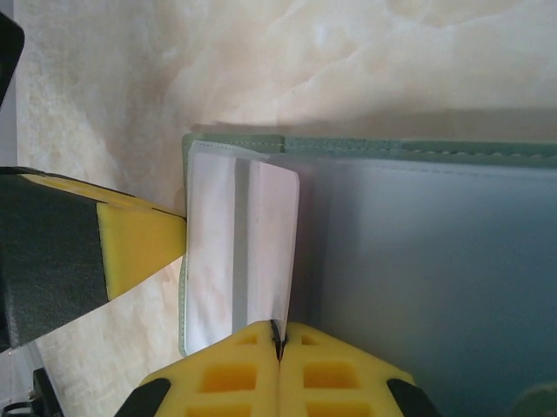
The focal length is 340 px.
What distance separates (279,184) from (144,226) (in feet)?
0.185

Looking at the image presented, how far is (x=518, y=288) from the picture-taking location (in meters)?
0.069

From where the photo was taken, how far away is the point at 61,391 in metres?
0.361

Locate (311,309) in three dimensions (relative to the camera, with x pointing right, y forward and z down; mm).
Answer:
(10, 108, 31)

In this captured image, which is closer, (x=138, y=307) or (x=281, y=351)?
(x=281, y=351)

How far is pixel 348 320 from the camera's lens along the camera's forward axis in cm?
9.8

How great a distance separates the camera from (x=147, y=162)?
0.181m

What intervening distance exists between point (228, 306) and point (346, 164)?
0.075 metres

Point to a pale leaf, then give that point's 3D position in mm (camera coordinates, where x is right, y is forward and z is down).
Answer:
[244,243], at (-13, 126, 12)

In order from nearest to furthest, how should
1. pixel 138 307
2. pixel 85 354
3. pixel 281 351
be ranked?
pixel 281 351 < pixel 138 307 < pixel 85 354

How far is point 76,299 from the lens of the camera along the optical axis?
11.7 cm

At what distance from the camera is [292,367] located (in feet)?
0.223

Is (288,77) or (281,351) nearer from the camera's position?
(281,351)

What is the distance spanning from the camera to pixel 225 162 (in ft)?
0.421

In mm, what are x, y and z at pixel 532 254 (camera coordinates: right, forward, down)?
(50, 67, 8)

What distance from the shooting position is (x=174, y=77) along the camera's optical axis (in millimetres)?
157

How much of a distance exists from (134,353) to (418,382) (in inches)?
7.41

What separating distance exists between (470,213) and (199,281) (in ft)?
0.357
